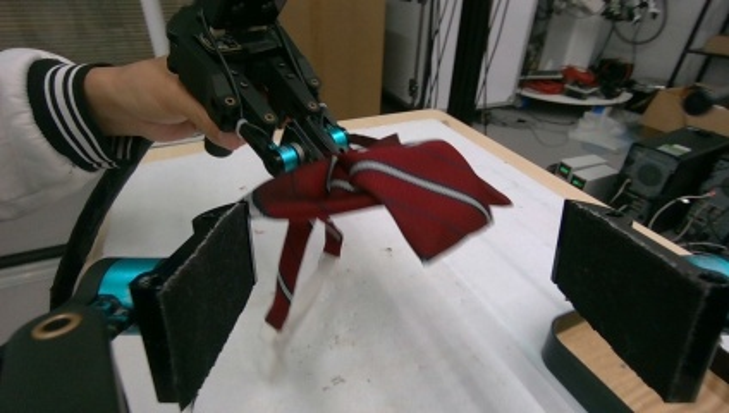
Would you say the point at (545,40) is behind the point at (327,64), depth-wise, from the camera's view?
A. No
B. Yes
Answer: B. Yes
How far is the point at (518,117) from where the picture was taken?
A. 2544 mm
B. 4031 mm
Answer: A. 2544 mm
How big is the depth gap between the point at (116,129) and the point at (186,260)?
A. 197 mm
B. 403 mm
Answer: A. 197 mm
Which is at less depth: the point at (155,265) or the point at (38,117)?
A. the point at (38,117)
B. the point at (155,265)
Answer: B. the point at (155,265)
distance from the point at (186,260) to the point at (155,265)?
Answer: 7 mm
